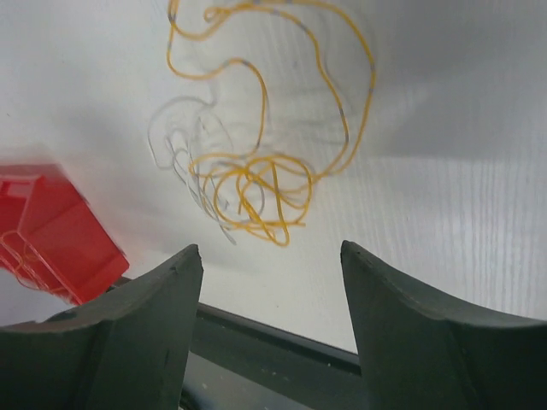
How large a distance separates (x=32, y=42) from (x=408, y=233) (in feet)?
1.07

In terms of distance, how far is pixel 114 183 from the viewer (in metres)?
0.35

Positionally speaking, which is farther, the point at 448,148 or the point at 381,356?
the point at 448,148

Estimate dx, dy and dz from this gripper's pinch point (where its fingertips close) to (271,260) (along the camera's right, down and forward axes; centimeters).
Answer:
(-0.1, 2.6, 13.7)

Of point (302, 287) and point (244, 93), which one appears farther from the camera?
point (302, 287)

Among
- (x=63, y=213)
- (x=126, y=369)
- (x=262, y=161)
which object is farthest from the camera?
(x=63, y=213)

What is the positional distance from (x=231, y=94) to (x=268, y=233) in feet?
0.37

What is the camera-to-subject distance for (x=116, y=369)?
0.221 feet

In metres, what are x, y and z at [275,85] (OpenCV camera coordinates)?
(0.001, -0.067, 0.181)

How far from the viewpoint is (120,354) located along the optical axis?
0.07 m

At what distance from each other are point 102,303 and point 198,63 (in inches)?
6.26

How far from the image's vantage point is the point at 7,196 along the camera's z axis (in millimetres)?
430

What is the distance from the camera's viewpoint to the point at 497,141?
0.14m

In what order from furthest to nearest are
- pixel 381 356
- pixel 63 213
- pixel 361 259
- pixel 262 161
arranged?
pixel 63 213
pixel 262 161
pixel 361 259
pixel 381 356

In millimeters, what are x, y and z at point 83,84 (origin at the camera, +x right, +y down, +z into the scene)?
(-157, -102, 271)

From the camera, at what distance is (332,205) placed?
0.21m

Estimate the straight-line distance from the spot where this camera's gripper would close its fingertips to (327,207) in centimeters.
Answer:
7.8

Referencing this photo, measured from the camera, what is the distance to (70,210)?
0.41 metres

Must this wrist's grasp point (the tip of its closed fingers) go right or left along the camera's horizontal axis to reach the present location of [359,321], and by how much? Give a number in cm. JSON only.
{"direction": "right", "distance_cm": 3.2}

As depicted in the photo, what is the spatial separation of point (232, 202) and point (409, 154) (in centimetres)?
14.3

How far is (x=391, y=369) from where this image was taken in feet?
0.29

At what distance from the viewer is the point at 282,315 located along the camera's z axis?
336mm

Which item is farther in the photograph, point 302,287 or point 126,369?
point 302,287

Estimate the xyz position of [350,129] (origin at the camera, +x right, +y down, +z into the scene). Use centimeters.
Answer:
(4.0, -4.2, 17.4)

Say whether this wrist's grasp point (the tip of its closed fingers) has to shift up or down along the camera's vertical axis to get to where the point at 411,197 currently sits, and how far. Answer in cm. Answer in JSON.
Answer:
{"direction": "up", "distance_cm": 2.4}

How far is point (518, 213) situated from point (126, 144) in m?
0.29

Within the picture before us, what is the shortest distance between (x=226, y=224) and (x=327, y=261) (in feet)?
0.31
